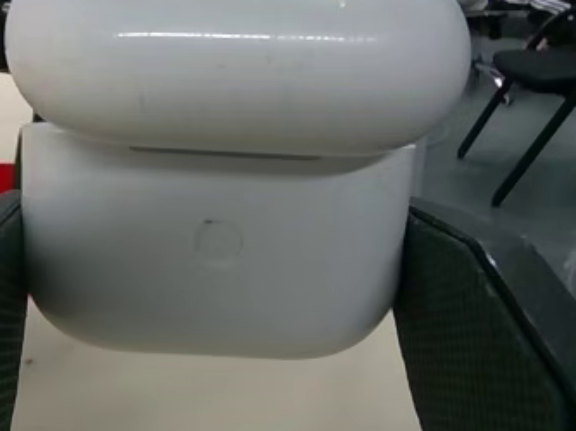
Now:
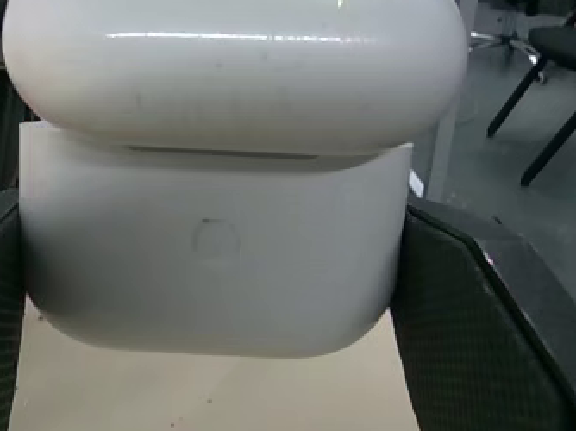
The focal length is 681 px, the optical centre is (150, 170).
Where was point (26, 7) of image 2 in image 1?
on the gripper
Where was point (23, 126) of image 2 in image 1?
on the gripper
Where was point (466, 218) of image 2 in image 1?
on the gripper
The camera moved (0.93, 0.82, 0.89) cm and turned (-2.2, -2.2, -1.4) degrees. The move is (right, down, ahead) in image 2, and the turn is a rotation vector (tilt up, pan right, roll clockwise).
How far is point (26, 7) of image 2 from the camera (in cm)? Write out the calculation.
In image 1: it moves with the camera, so can't triangulate
Estimated depth ~ 7.8 cm
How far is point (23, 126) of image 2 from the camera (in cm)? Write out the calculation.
In image 1: it moves with the camera, so can't triangulate
Estimated depth ~ 9.0 cm
